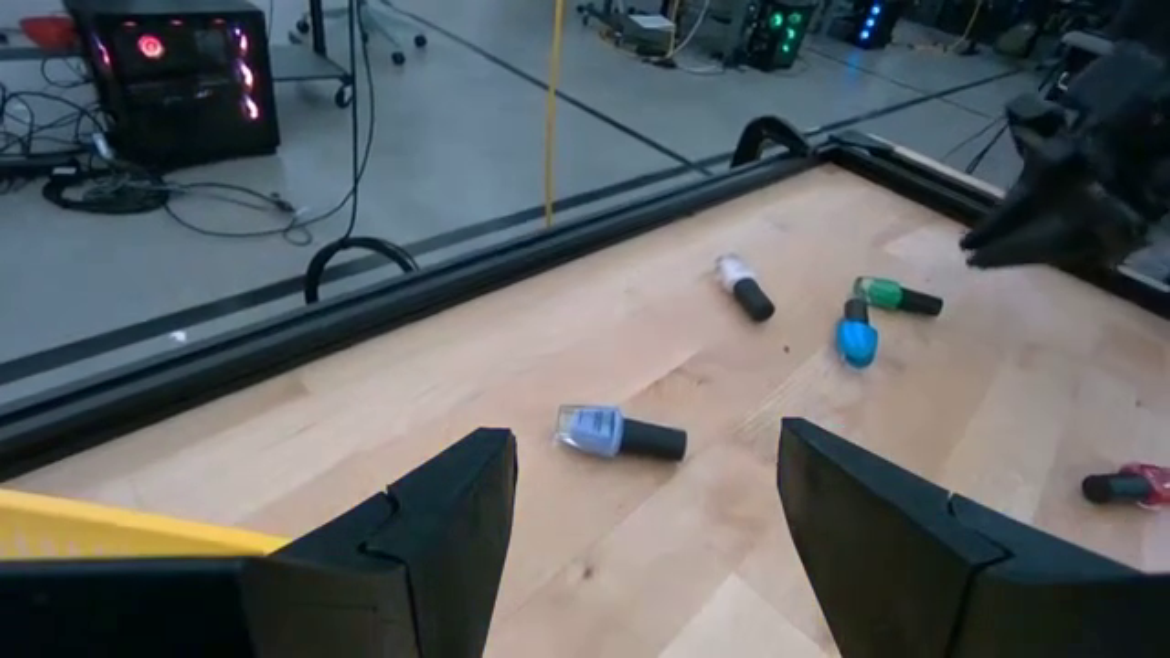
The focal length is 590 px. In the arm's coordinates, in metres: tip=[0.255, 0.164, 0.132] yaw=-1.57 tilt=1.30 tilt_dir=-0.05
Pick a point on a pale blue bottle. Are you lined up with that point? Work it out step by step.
Pale blue bottle: at (595, 432)
Spot straight below the gripper: below the image
Offset right in the image ≈ 0.015 m
Offset up in the image ≈ 0.122 m
Image right, in the arm's axes = (cos(yaw), sin(yaw)) = (cos(-1.57), sin(-1.57)) = (0.001, -1.000)
Image up, in the arm's axes = (-sin(yaw), cos(yaw)) = (1.000, 0.001)
Move = offset right · image right + offset up · image up = 0.015 · (0.001, -1.000) + 0.122 · (1.000, 0.001) = (0.122, -0.015) m
New position = tip + move = (0.255, 0.164) + (0.122, -0.015) = (0.377, 0.149) m
Length of the move = √(0.122² + (-0.015)²) = 0.123 m
Lined up (within 0.02 m)? 0.123 ≥ 0.02, so no
